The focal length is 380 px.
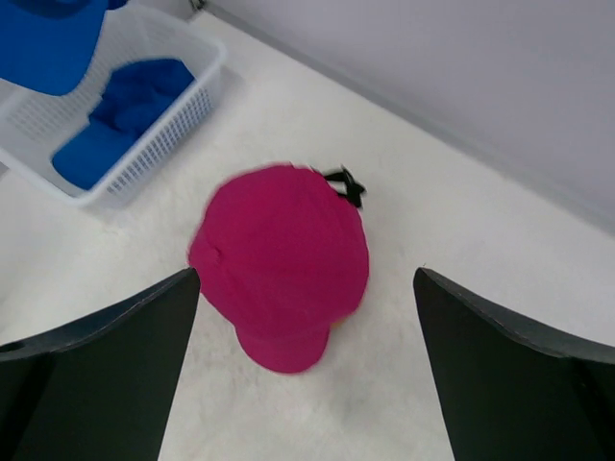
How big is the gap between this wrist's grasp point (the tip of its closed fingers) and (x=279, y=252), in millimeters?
161

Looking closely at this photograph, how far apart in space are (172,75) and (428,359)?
0.620 metres

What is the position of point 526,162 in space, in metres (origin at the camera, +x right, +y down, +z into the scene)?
(0.327, -0.109, 0.558)

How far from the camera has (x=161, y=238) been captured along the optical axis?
58.9 cm

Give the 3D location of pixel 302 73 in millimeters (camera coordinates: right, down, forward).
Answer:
(-12, -302, 697)

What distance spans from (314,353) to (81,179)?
0.469 meters

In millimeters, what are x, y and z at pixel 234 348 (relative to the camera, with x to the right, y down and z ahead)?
(-101, 155, 514)

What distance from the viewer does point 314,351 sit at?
0.426 metres

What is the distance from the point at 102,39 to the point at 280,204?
0.571 metres

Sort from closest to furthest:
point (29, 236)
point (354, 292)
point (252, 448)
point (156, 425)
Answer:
point (156, 425) < point (354, 292) < point (252, 448) < point (29, 236)

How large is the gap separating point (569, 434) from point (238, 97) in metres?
0.709

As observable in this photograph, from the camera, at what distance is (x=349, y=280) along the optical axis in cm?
33.8

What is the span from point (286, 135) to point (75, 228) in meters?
0.383

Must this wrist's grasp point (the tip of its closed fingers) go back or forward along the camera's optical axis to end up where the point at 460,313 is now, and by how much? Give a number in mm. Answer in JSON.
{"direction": "back", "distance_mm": 44}

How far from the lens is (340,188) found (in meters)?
0.374

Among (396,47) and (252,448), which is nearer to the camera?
(252,448)

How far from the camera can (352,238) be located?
1.108ft

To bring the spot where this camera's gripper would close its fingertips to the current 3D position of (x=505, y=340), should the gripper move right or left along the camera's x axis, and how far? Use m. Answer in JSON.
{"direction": "right", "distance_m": 0.045}

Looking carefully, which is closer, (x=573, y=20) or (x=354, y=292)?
(x=354, y=292)

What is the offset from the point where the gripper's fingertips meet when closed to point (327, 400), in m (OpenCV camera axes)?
(0.025, 0.194, 0.328)

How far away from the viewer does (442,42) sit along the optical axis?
0.502 metres

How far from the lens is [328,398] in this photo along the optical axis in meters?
0.478

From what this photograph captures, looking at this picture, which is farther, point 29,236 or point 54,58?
point 29,236

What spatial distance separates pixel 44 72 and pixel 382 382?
538 mm

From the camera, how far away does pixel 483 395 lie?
9.3cm

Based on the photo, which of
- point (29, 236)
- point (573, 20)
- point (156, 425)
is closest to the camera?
point (156, 425)

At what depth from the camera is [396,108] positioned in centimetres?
64.5
